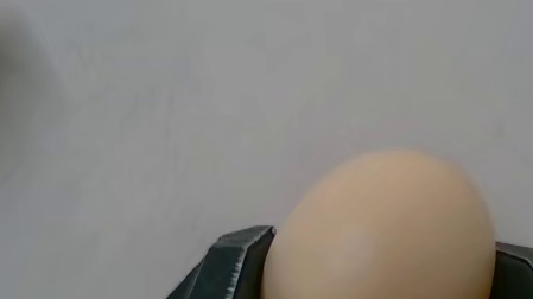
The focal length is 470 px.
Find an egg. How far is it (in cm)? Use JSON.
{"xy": [380, 263], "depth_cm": 7.5}
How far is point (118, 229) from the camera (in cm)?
10.1
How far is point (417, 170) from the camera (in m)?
0.086
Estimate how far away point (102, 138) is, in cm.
11.2
